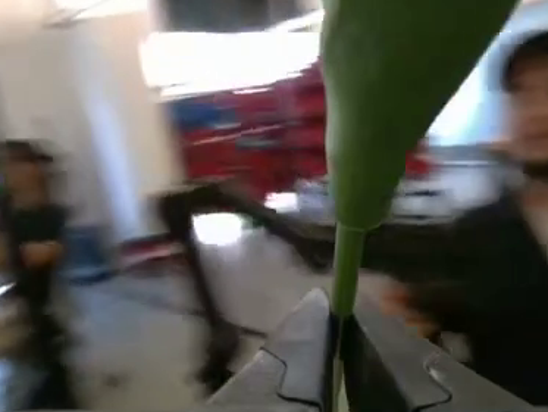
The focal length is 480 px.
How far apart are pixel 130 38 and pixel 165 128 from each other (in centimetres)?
70.3

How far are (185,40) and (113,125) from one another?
876 mm

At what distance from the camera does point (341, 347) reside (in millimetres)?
90

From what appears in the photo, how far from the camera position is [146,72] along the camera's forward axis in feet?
12.318

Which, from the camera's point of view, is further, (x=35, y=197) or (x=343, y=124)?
(x=35, y=197)

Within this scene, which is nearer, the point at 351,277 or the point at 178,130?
the point at 351,277

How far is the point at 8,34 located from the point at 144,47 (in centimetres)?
91.3

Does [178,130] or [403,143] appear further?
[178,130]

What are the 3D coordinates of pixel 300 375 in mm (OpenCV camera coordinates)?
(4, 24, 65)

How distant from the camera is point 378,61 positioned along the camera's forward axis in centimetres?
6.9

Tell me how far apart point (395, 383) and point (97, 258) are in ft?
13.185

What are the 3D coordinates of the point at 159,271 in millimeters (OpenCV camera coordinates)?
(-959, 553, 4022)

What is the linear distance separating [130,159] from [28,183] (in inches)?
64.72

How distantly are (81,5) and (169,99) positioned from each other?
878 millimetres

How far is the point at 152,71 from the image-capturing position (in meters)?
3.773

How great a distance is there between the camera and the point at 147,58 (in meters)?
3.744

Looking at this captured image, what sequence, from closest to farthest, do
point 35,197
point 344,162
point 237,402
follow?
point 237,402, point 344,162, point 35,197

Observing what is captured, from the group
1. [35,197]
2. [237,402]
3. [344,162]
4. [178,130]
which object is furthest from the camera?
[178,130]

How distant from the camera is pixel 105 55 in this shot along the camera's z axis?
11.967 feet

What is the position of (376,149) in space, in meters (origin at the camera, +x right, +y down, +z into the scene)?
(0.017, -0.009, 0.078)

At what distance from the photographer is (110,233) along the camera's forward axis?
3.820 metres

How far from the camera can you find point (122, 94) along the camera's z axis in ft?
12.211

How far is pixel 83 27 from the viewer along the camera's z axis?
3.576 metres
